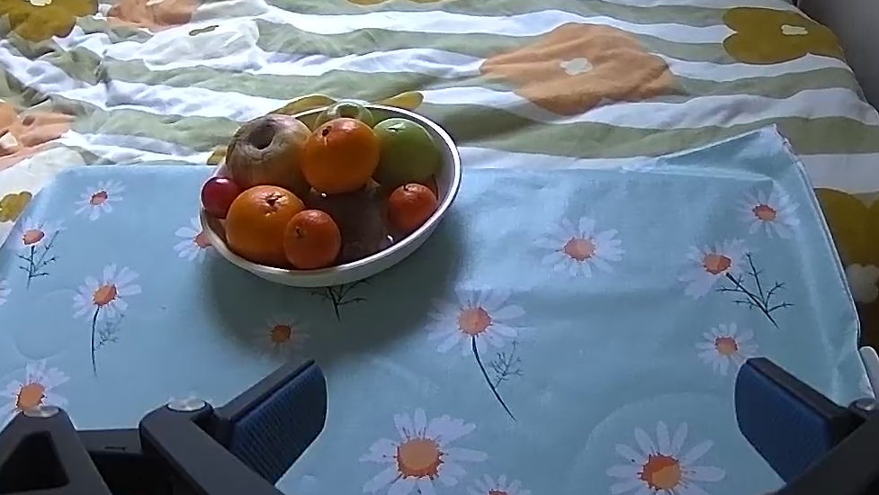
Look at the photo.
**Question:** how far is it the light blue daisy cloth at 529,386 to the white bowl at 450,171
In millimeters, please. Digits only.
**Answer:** 180

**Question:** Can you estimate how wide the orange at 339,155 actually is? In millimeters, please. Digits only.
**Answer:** 51

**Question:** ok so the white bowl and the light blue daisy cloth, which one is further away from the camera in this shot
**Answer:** white bowl

